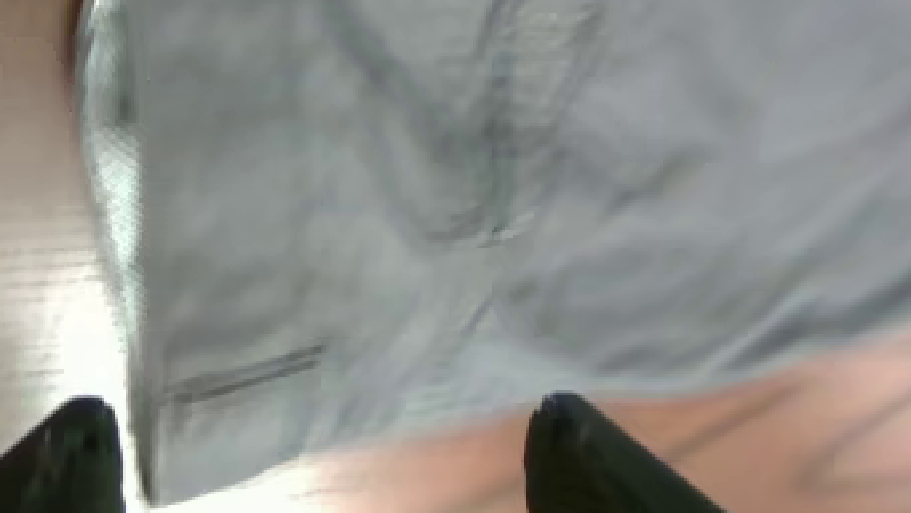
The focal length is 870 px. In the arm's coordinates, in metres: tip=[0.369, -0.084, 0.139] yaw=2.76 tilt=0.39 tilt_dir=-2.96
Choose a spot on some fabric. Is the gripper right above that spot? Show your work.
Fabric: pixel (645, 76)
Going straight down, the gripper lands at: (142, 127)
Gap right in the image ≈ 0.158 m
Gap up in the image ≈ 0.005 m
Image right, in the arm's axes = (cos(yaw), sin(yaw)) = (cos(2.76), sin(2.76)) = (-0.928, 0.372)
Image up, in the arm's axes = (-sin(yaw), cos(yaw)) = (-0.372, -0.928)
Move = gap right × image right + gap up × image up = 0.158 × (-0.928, 0.372) + 0.005 × (-0.372, -0.928) = (-0.148, 0.054) m
New position = tip + move = (0.369, -0.084) + (-0.148, 0.054) = (0.221, -0.030) m
Distance to move = √((-0.148)² + 0.054²) = 0.158 m
Lined up (within 0.02 m)? 0.158 ≥ 0.02, so no
